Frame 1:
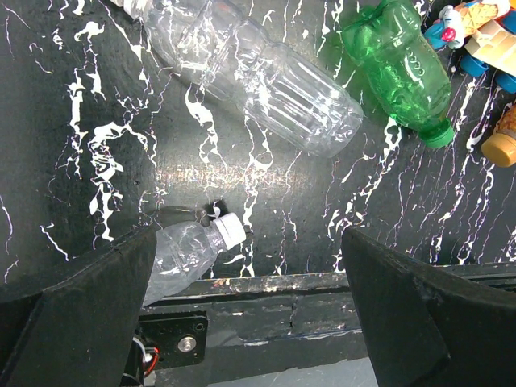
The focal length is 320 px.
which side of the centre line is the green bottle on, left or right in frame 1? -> right
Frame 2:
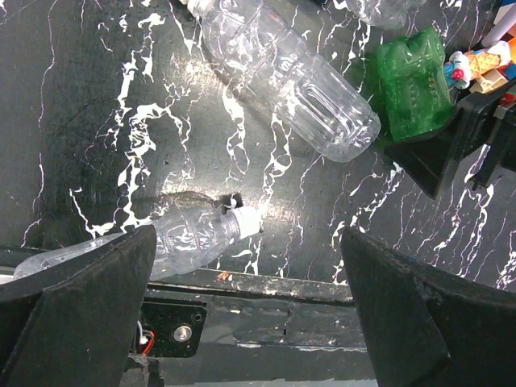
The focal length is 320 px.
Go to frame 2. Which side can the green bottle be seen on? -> right
